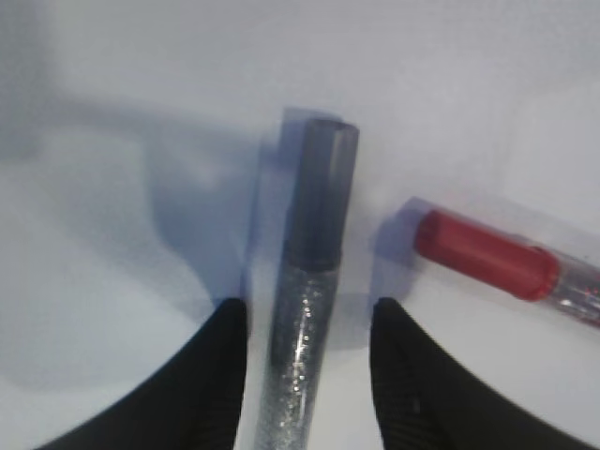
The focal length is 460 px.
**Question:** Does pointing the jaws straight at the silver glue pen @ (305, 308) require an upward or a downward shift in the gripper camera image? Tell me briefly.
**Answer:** Nudge it up.

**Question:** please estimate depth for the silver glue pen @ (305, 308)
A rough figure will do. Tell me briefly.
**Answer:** About 0.11 m.

